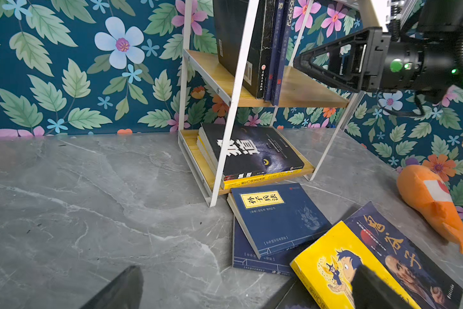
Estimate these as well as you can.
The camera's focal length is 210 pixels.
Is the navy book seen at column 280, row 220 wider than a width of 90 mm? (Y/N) Y.
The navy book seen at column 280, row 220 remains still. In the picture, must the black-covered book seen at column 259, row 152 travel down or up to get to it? down
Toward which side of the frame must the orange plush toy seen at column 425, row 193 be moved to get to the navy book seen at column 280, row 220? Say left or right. left
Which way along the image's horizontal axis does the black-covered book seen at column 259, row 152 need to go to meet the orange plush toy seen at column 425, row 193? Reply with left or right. right
